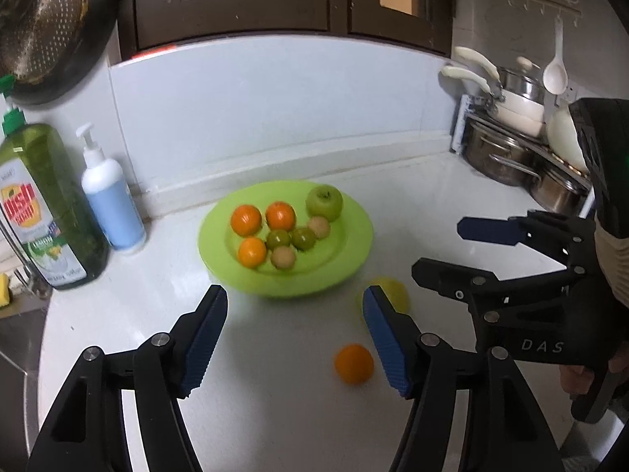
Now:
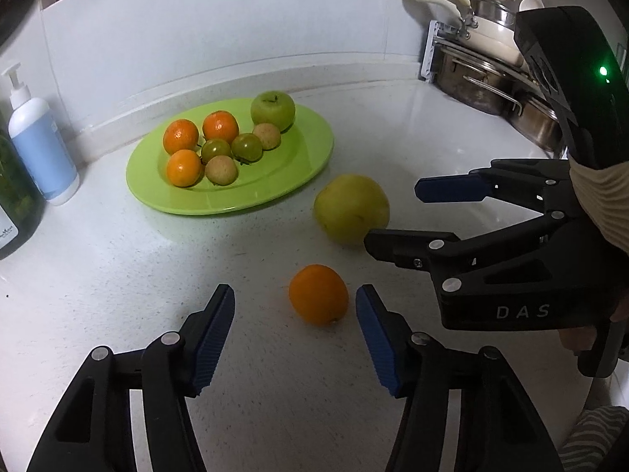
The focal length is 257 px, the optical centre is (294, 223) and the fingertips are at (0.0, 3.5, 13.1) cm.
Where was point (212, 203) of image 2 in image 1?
[276, 287]
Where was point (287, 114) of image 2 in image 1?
[337, 208]
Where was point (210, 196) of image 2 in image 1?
[274, 280]
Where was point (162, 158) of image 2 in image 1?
[229, 234]
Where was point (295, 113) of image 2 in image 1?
[343, 206]
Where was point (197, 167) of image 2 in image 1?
[263, 252]
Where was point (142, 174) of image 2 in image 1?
[210, 245]
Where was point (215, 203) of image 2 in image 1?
[278, 287]
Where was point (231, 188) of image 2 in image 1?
[291, 274]
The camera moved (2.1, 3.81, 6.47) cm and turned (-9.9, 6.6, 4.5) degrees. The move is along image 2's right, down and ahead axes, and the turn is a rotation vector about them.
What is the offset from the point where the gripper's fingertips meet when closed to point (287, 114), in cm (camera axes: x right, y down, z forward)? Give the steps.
Same point in image 1: (337, 208)
Lens distortion: too large to triangulate
Estimated depth ≈ 25.5 cm
Right of the camera ≈ -0.8 cm
Down from the camera ≈ -11.6 cm
Offset = (right, down, depth) - fingertips = (-0.8, -11.6, 25.5) - (0.0, 3.5, 13.1) = (-0.8, -15.1, 12.4) cm
Between the fingers? no
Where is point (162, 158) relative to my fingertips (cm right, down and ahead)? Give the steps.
Same point in image 1: (229, 234)
Lens distortion: too large to triangulate
Estimated depth ≈ 24.2 cm
Right of the camera ≈ -14.2 cm
Down from the camera ≈ -7.0 cm
Offset = (right, down, depth) - fingertips = (-14.2, -7.0, 24.2) - (0.0, 3.5, 13.1) = (-14.2, -10.5, 11.1) cm
Between the fingers? no
